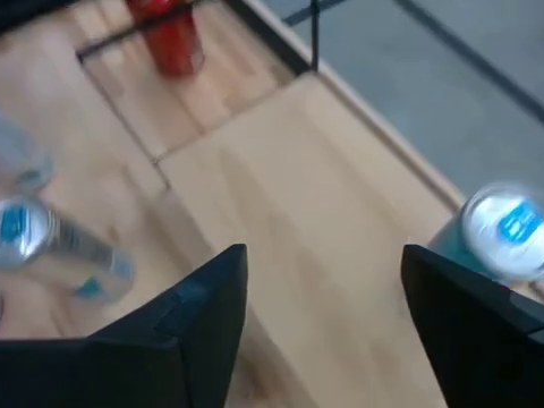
The red can seen at column 171, row 39 lies roughly 15 inches from the fingertips.
The sideways correction needed to align the end effector with the silver-topped can seen at column 27, row 238 is 7 inches left.
